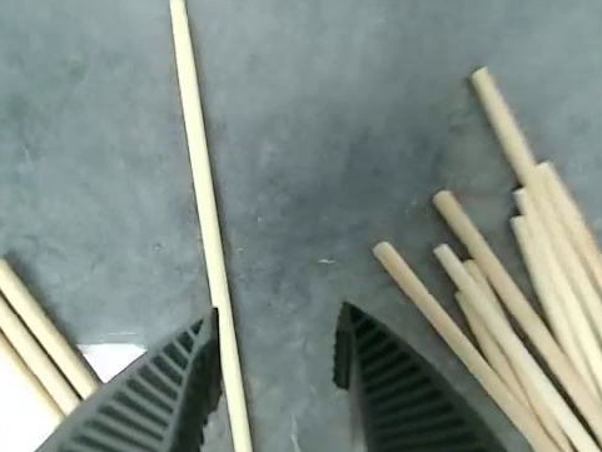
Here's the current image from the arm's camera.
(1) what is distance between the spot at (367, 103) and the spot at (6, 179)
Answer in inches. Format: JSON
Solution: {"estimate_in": 4.4}
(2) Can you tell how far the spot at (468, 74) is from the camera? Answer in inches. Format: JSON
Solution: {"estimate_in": 7.2}
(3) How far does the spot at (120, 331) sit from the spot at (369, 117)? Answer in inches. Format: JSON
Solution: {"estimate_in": 4.0}
